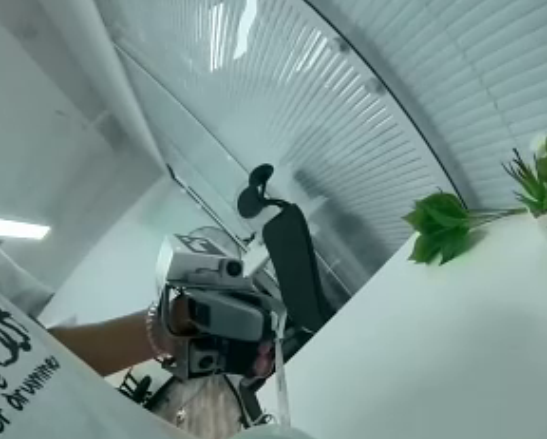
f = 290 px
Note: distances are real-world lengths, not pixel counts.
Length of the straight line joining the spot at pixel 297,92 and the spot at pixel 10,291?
834mm
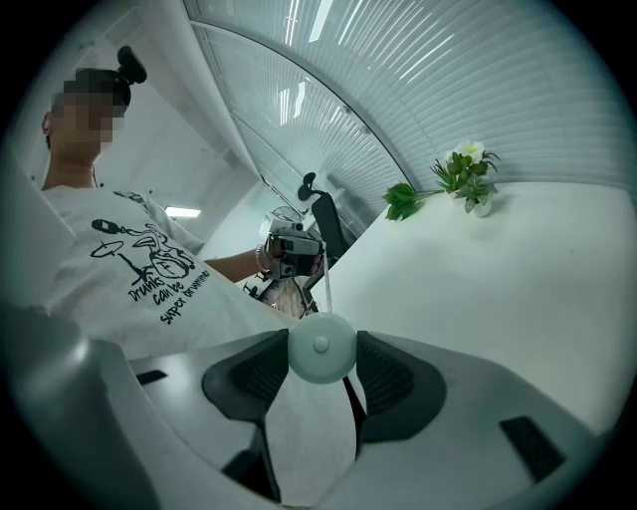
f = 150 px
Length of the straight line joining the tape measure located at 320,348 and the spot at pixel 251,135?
2252mm
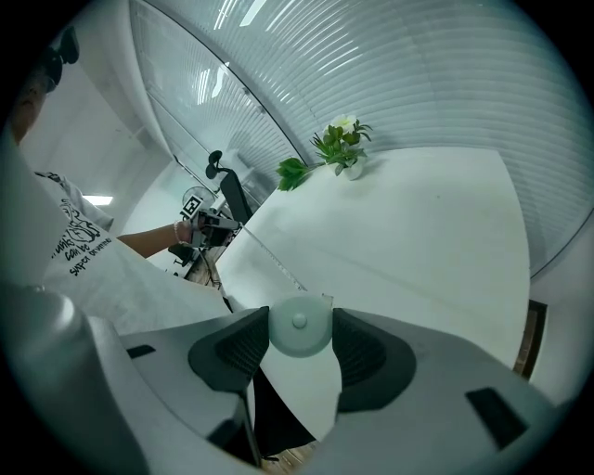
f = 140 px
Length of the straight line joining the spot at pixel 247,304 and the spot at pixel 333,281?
221mm
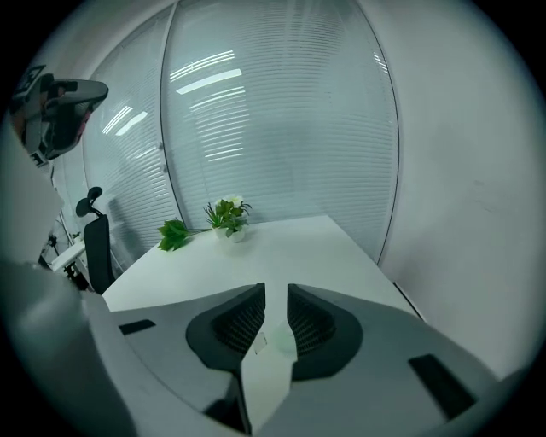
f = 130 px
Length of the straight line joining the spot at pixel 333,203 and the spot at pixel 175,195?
759mm
